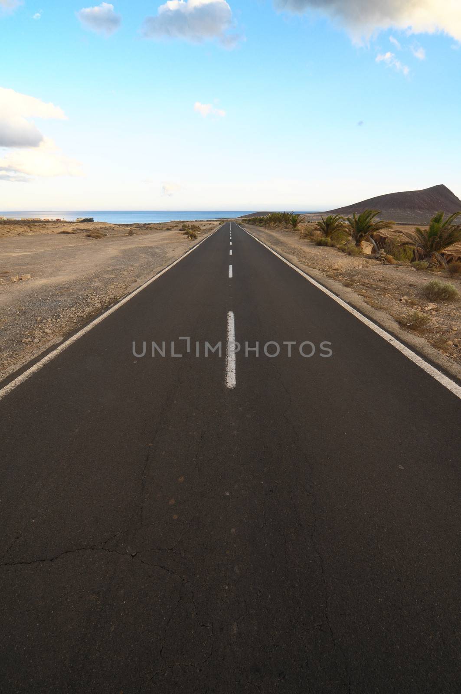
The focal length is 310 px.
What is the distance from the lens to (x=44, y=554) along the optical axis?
7.16ft

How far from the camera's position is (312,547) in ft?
7.26

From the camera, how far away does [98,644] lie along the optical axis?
1.73m

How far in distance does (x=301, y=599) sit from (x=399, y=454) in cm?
172

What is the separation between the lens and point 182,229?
44.2m

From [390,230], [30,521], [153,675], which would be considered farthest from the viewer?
[390,230]

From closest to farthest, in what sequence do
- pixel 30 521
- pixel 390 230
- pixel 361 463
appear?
pixel 30 521 → pixel 361 463 → pixel 390 230

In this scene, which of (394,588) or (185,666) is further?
(394,588)

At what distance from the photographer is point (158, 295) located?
28.6 feet

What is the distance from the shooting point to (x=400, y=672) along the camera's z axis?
1.63 meters

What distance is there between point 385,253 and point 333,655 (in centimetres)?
1694

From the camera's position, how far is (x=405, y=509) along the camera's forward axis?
2496 millimetres

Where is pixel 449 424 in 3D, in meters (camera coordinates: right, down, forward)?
(2.41, 0.85, 3.42)

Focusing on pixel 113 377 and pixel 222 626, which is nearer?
pixel 222 626

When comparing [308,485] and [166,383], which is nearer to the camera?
[308,485]

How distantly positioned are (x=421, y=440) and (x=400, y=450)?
12.7 inches

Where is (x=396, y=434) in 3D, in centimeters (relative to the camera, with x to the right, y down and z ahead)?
(177, 93, 330)

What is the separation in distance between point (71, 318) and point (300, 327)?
5.02 m

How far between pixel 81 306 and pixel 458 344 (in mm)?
8112

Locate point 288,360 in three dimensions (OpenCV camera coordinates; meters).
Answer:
(0.92, 0.22, 4.92)

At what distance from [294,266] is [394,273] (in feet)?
12.7

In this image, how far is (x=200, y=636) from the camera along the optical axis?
1.75m

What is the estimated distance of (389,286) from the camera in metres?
9.54
